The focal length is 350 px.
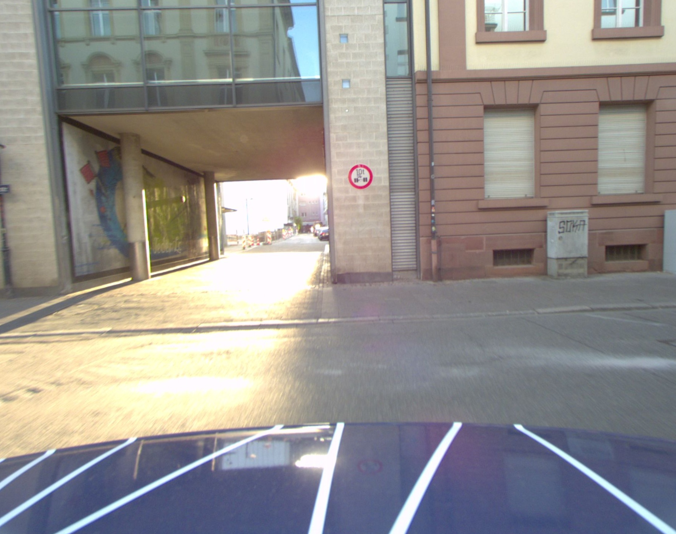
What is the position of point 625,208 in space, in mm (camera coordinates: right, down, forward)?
(6650, -1357, 7867)

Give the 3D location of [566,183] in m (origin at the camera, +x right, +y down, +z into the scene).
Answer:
(5.28, -1.95, 7.84)

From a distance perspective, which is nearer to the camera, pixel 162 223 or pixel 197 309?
pixel 197 309

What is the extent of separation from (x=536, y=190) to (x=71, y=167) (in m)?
11.2

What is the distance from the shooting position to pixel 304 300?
7340mm

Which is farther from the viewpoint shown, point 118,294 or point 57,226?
point 118,294

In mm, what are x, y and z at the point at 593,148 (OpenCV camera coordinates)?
(5879, -2722, 7750)

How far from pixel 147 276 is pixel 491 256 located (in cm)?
943

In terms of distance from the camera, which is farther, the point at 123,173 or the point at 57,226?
the point at 123,173

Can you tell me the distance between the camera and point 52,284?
799 centimetres

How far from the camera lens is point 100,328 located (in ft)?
20.5

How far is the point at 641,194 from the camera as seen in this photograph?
26.8 ft

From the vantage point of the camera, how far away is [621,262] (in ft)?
27.1

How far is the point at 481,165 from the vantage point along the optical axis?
307 inches

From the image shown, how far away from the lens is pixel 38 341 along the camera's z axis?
5.74m

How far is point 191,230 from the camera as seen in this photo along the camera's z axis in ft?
50.8

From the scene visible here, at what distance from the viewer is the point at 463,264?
8.00 metres

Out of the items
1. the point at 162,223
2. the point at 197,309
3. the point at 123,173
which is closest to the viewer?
the point at 197,309

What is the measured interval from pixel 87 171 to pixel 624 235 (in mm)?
13389

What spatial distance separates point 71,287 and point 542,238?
11.2 m

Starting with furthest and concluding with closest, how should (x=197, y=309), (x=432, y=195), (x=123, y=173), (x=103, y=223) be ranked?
1. (x=123, y=173)
2. (x=103, y=223)
3. (x=432, y=195)
4. (x=197, y=309)

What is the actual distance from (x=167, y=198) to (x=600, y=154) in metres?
13.7

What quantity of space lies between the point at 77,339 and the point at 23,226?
4.02 m
